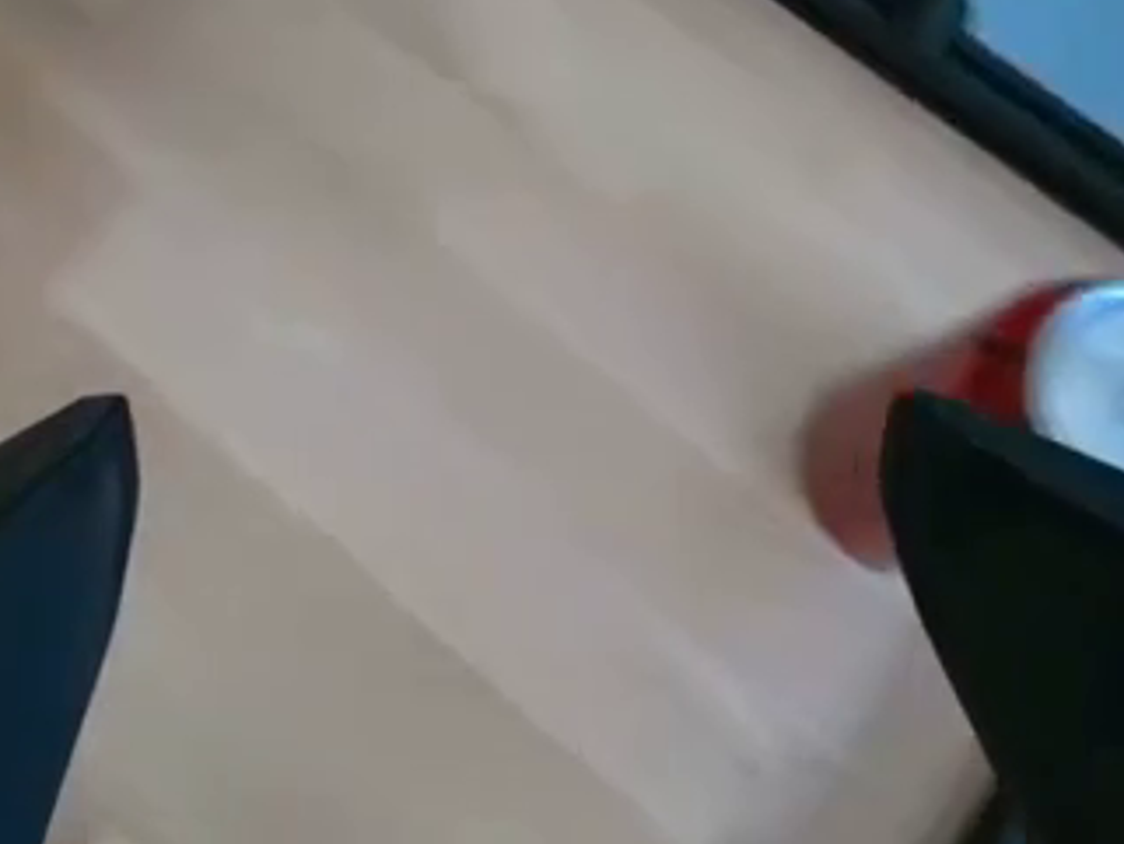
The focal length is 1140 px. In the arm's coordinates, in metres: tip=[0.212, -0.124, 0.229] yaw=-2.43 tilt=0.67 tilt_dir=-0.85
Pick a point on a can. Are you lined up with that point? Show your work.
Can: pixel (1115, 365)
Spot straight below the gripper: (444, 587)
Error right in the picture ≈ 0.141 m
Error up in the picture ≈ 0.041 m
Picture right, in the arm's axes = (cos(yaw), sin(yaw)) = (cos(-2.43), sin(-2.43)) = (-0.757, -0.653)
Picture up, in the arm's axes = (-sin(yaw), cos(yaw)) = (0.653, -0.757)
Move = error right * picture right + error up * picture up = 0.141 * (-0.757, -0.653) + 0.041 * (0.653, -0.757) = (-0.080, -0.123) m
Target = tip + move = (0.212, -0.124) + (-0.080, -0.123) = (0.132, -0.247) m
Distance to move = sqrt((-0.080)^2 + (-0.123)^2) = 0.147 m
Lined up (within 0.02 m)? 0.147 >= 0.02, so no
